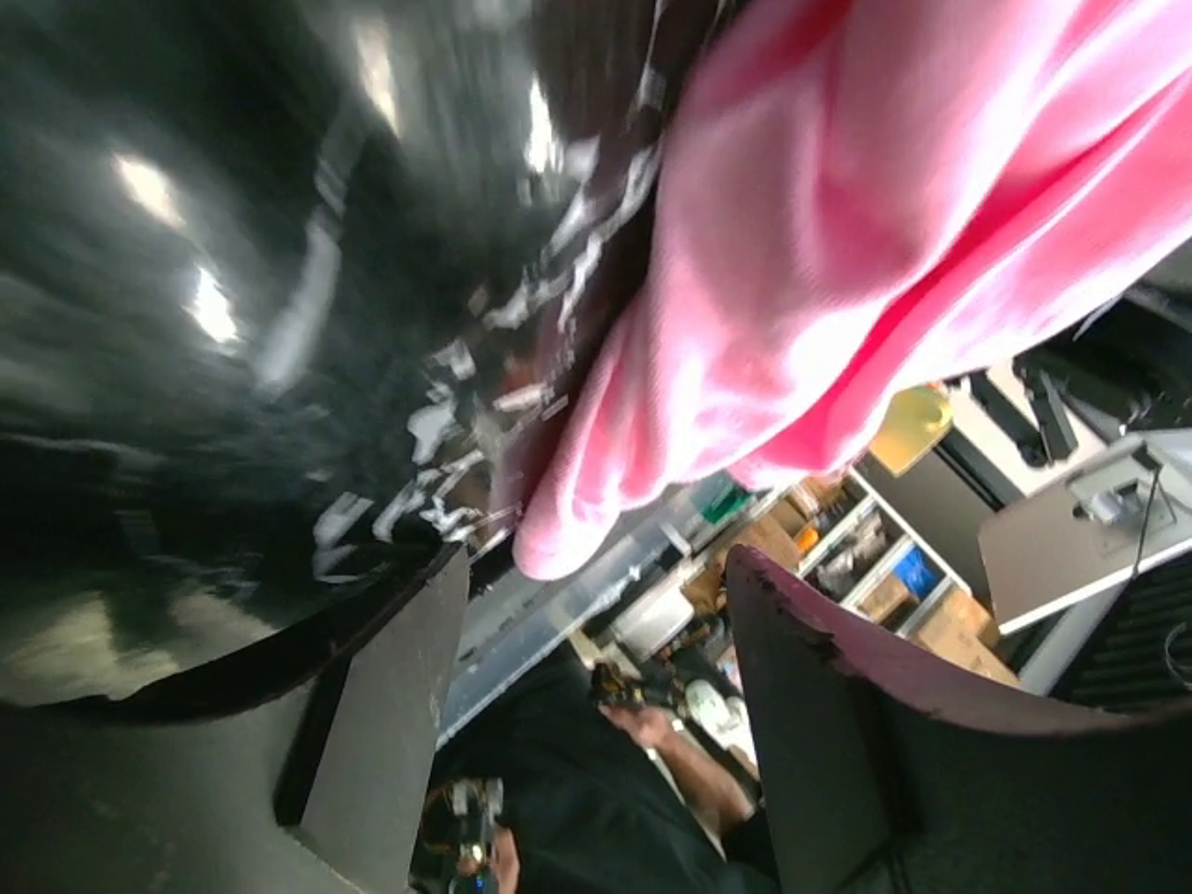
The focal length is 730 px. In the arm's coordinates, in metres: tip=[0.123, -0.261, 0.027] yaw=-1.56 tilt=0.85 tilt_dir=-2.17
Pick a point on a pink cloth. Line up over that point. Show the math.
Pink cloth: pixel (907, 187)
Spot straight below the gripper: (541, 495)
Offset right in the picture ≈ 0.038 m
Offset up in the picture ≈ 0.089 m
Picture right, in the arm's axes = (cos(yaw), sin(yaw)) = (cos(-1.56), sin(-1.56)) = (0.011, -1.000)
Picture up, in the arm's axes = (-sin(yaw), cos(yaw)) = (1.000, 0.011)
Move = offset right * picture right + offset up * picture up = 0.038 * (0.011, -1.000) + 0.089 * (1.000, 0.011) = (0.089, -0.037) m
Goal = tip + move = (0.123, -0.261) + (0.089, -0.037) = (0.212, -0.298) m
Distance to move = sqrt(0.089^2 + (-0.037)^2) = 0.096 m
Lined up before moving (within 0.02 m)? 0.096 >= 0.02, so no
